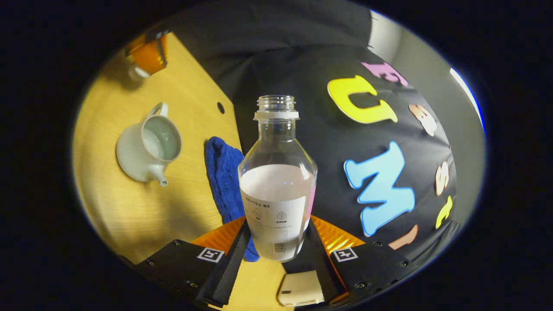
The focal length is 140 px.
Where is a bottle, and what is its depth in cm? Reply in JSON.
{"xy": [277, 167], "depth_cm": 8.4}
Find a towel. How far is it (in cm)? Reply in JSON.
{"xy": [223, 156], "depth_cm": 34.3}
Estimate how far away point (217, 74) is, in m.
0.738
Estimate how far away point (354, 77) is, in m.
0.567
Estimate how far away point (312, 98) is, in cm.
57.5
